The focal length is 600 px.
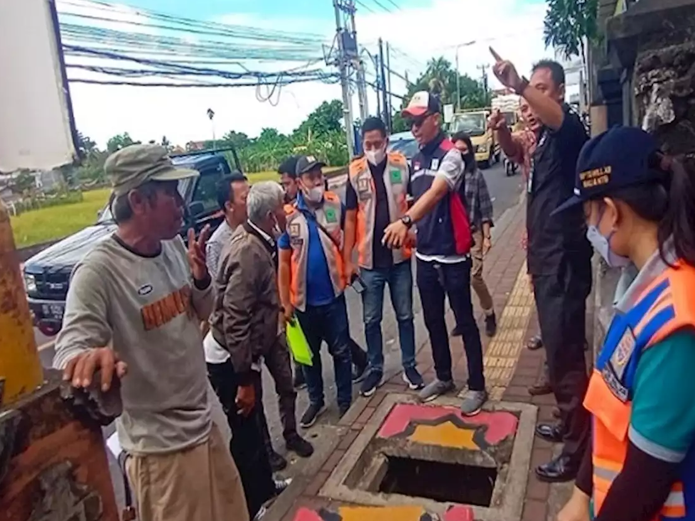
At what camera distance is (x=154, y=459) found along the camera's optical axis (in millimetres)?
2315

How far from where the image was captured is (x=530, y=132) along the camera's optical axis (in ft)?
11.5

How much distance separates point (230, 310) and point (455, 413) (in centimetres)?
158

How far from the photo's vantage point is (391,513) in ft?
9.65

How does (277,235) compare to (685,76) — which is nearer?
(685,76)

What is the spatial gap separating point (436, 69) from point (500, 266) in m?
49.3

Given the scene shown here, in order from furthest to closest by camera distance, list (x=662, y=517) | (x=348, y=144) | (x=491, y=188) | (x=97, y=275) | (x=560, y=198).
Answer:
(x=348, y=144) > (x=491, y=188) > (x=560, y=198) > (x=97, y=275) > (x=662, y=517)

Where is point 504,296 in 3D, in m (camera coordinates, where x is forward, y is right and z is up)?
(6.75, 1.77, -0.41)

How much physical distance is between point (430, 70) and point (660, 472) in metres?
55.0

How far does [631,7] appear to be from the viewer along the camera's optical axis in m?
1.80

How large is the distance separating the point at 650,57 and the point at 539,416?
257cm

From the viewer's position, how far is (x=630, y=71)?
2308 mm

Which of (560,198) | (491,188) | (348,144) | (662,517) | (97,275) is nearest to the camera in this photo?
(662,517)

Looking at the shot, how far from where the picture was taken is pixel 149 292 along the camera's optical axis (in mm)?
2280

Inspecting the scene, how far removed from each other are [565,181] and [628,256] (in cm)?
159

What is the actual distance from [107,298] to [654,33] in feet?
6.44

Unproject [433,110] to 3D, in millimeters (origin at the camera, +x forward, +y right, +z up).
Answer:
(3890, 557, 969)

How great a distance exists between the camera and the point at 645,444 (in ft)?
3.97

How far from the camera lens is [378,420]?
152 inches

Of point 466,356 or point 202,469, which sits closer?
point 202,469

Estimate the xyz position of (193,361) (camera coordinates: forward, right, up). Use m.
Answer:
(2.43, -0.61, -0.41)

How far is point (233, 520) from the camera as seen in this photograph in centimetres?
258

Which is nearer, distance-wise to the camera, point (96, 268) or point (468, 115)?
point (96, 268)
